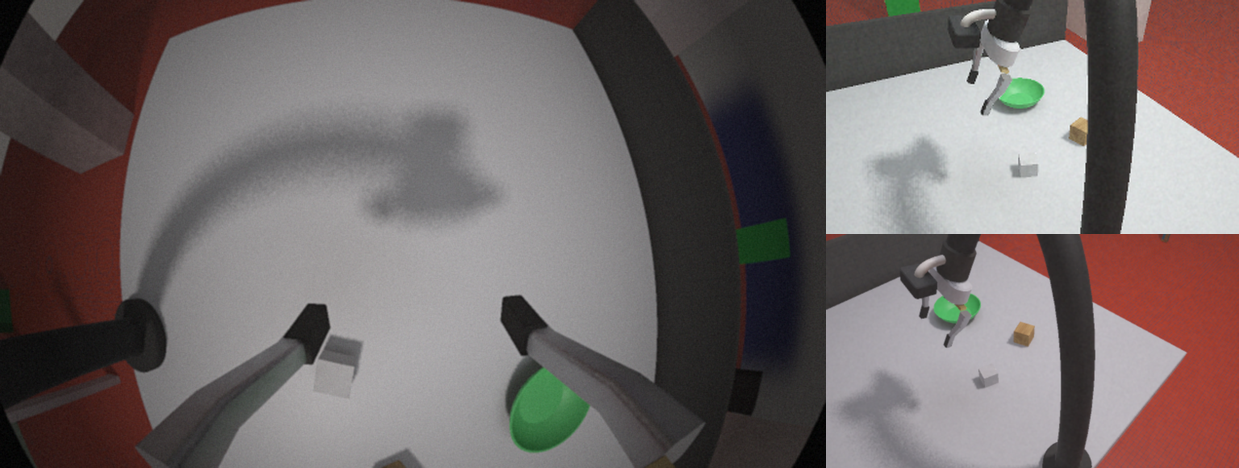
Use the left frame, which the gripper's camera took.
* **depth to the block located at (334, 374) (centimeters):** 22
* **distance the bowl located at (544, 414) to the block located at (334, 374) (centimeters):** 26
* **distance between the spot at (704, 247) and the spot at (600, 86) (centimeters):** 33
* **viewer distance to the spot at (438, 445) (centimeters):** 25
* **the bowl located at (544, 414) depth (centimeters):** 27
